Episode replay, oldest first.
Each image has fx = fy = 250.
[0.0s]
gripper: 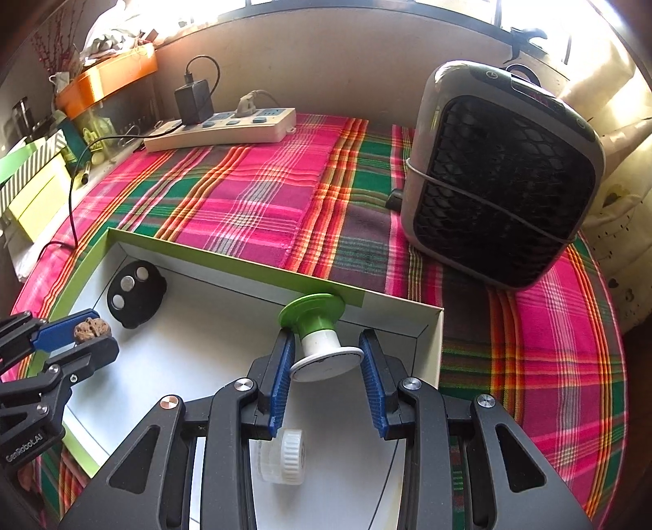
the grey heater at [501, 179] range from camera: 9.6 centimeters
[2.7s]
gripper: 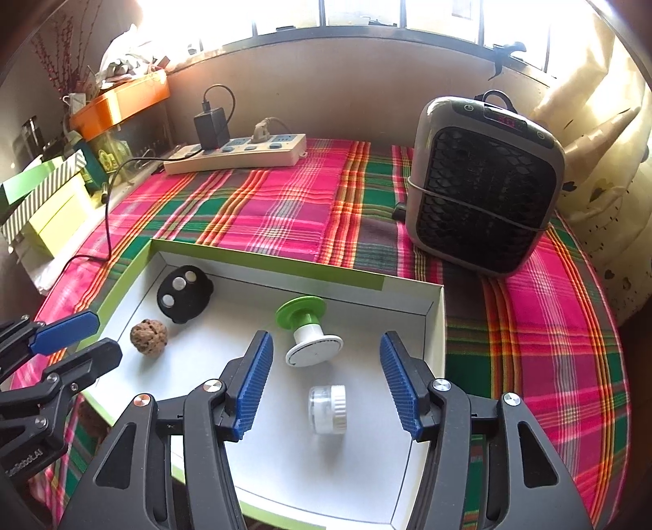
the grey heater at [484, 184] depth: 13.4 centimeters
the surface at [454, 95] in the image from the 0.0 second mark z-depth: 8.4 centimeters
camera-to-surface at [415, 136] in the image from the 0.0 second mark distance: 12.3 centimeters
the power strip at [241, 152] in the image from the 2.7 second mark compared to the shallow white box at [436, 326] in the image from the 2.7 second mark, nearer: The shallow white box
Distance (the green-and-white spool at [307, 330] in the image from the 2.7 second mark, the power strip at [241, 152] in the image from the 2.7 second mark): 30.3 centimeters
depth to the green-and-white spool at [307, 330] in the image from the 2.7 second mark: 13.5 centimeters
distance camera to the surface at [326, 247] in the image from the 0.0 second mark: 17.3 centimeters
